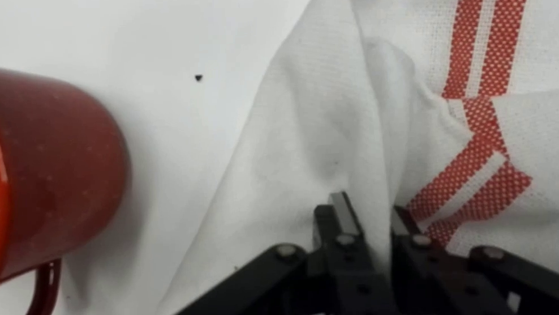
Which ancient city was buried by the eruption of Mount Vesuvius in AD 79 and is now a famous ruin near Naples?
Pompeii
Okay, pixel (549,53) versus pixel (35,170): which one's closer to the camera?
Pixel (35,170).
Is it more than 0.07 m from the camera to the mug near (59,165)? True or false?
True.
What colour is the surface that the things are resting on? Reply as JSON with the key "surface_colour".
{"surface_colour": "white"}
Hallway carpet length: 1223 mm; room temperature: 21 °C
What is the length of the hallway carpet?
The hallway carpet is 1223 mm long.
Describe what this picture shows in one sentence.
A dark gripper is at a white cloth with red stripes, which lies on a white surface near a red mug.
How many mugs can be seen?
There is one mug.
